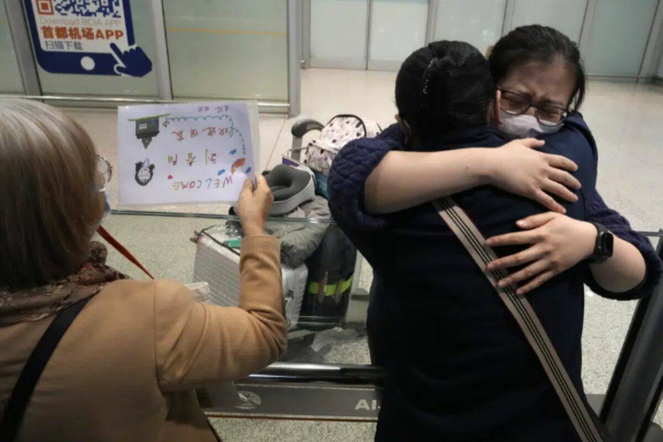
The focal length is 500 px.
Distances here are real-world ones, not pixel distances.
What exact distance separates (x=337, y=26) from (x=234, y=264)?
7215mm

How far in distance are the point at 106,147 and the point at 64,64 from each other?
1.69 m

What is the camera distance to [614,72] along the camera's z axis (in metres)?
7.89

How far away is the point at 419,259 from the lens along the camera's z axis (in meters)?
0.78

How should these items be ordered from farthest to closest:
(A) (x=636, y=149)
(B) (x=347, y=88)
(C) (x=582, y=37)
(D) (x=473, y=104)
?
(C) (x=582, y=37) → (B) (x=347, y=88) → (A) (x=636, y=149) → (D) (x=473, y=104)

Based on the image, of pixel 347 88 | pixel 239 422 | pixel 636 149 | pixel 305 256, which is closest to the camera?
pixel 305 256

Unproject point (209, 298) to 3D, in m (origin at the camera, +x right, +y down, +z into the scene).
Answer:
(-0.34, 0.21, 1.38)

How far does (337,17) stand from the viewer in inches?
305

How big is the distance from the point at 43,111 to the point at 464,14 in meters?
8.10

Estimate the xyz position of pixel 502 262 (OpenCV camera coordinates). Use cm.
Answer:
(25, 6, 74)

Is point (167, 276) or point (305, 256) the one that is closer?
point (305, 256)

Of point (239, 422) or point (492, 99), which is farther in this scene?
point (239, 422)

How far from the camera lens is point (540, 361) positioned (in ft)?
2.60

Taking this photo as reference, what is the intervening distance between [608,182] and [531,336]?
3.40m

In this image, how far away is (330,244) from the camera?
56.2 inches

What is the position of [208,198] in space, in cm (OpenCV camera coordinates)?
(-25, -5, 102)

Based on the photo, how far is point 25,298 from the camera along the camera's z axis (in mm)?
591

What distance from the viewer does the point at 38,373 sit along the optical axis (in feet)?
1.93

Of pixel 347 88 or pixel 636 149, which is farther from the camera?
pixel 347 88

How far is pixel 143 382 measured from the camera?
0.63 metres

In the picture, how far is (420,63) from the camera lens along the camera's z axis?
2.35ft

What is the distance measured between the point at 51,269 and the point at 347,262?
3.30 ft

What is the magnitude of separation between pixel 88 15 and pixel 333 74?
3.66 meters
